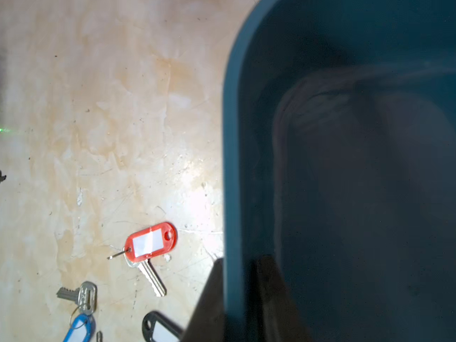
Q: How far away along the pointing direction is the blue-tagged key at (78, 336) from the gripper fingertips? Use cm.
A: 5.4 centimetres
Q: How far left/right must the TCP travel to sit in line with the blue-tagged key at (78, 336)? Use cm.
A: left: 15.0 centimetres
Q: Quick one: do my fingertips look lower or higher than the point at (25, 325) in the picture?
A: higher
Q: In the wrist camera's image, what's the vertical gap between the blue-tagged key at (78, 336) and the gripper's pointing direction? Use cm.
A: down: 15.7 centimetres
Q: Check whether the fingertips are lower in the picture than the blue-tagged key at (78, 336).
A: no
